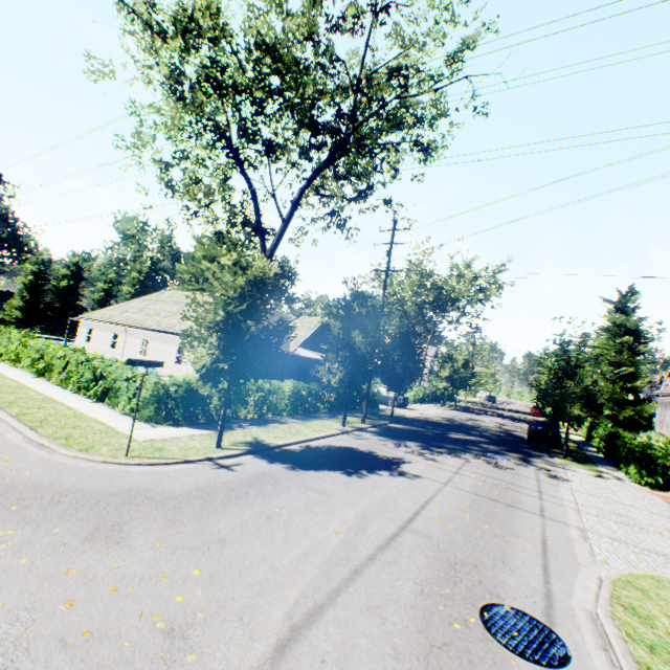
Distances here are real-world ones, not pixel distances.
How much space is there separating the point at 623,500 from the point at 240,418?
1538cm

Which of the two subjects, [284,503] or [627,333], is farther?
[627,333]

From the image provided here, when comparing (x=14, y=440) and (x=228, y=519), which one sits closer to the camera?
(x=228, y=519)

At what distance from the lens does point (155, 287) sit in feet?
250

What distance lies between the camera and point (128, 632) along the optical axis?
3.73m

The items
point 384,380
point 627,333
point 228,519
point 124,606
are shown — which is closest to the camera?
point 124,606

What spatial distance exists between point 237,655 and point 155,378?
33.2 ft

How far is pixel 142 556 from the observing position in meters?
5.02

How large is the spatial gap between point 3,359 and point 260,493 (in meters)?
20.9

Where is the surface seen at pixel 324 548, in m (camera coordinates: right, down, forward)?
(-0.20, 3.84, 6.04)

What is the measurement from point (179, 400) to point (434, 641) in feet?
33.9

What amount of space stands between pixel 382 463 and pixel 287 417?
6.63 m

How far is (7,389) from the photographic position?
13227mm

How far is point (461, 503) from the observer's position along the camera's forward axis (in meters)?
9.43

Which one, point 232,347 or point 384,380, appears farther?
point 384,380

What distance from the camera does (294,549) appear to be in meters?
5.86

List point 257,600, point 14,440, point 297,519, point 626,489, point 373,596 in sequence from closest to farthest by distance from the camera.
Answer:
1. point 257,600
2. point 373,596
3. point 297,519
4. point 14,440
5. point 626,489

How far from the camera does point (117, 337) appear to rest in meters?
31.8

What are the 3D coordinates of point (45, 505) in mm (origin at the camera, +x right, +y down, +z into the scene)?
(-5120, 3009, 5926)

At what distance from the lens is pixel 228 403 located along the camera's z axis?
1055cm

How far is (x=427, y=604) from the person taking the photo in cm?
501

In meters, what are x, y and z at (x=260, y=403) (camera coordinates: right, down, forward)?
(-3.50, 3.21, 15.68)

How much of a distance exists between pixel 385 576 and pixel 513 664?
6.36 ft
